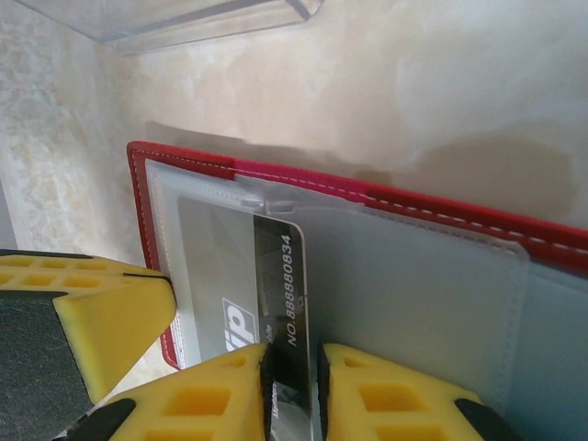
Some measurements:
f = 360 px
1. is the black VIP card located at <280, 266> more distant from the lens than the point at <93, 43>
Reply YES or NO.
NO
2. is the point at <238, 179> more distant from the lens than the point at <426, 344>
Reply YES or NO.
YES
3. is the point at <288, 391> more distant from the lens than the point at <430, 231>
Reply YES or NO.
YES
